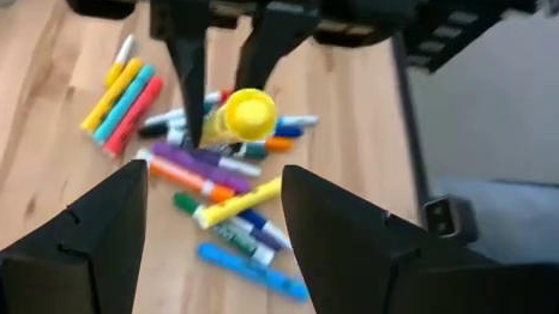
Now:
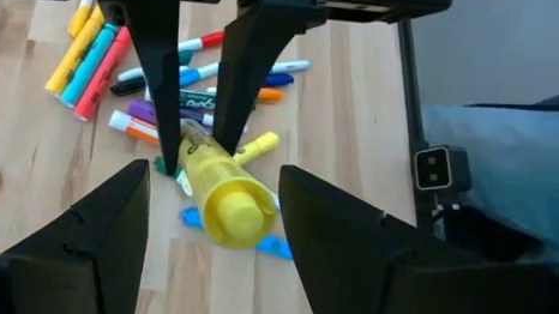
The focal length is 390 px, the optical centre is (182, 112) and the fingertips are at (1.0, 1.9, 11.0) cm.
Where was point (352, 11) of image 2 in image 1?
[342, 35]
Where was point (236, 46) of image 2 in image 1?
[248, 54]
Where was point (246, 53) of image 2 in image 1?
[255, 56]
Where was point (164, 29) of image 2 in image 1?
[198, 31]
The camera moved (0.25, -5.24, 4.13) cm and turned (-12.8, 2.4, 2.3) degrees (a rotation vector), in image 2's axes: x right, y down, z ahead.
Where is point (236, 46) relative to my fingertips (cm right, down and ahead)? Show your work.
Match in image 1: (248, 54)
Lens distortion: small
Corrected for the turn = (248, 54) rotated by (12.8, -2.4, -2.3) degrees = (230, -42)
Parallax in y = -42 - 46 = -88 px
Pixels from centre = -42 - 112 = -154 px
Depth = (focal length * move down - pixels from centre * move ahead) / parallax = (390 * (-5.24) - (-154) * 4.13) / (-88) = (-2043.6 - (-636.02)) / (-88) = -1407.58 / (-88) = 16.0 cm
Right of the camera = (x - centre x) * depth / focal length = (236 - 182) * 16.0 / 390 = 2.2 cm
Down from the camera = (y - centre y) * depth / focal length = (46 - 112) * 16.0 / 390 = -2.7 cm
From the fingertips = (right, down, depth) - fingertips = (2.2, -2.7, 16.0) - (1.0, 1.9, 11.0) = (1.2, -4.6, 5.0) cm
Between the fingers? no
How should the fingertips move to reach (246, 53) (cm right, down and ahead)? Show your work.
Match in image 1: (255, 56)
Lens distortion: small
Corrected for the turn = (255, 56) rotated by (12.8, -2.4, -2.3) degrees = (238, -40)
Parallax in y = -40 - 53 = -93 px
Pixels from centre = -40 - 112 = -152 px
Depth = (focal length * move down - pixels from centre * move ahead) / parallax = (390 * (-5.24) - (-152) * 4.13) / (-93) = (-2043.6 - (-627.76)) / (-93) = -1415.84 / (-93) = 15.2 cm
Right of the camera = (x - centre x) * depth / focal length = (246 - 182) * 15.2 / 390 = 2.5 cm
Down from the camera = (y - centre y) * depth / focal length = (53 - 112) * 15.2 / 390 = -2.3 cm
From the fingertips = (right, down, depth) - fingertips = (2.5, -2.3, 15.2) - (1.0, 1.9, 11.0) = (1.5, -4.2, 4.2) cm
Between the fingers? no
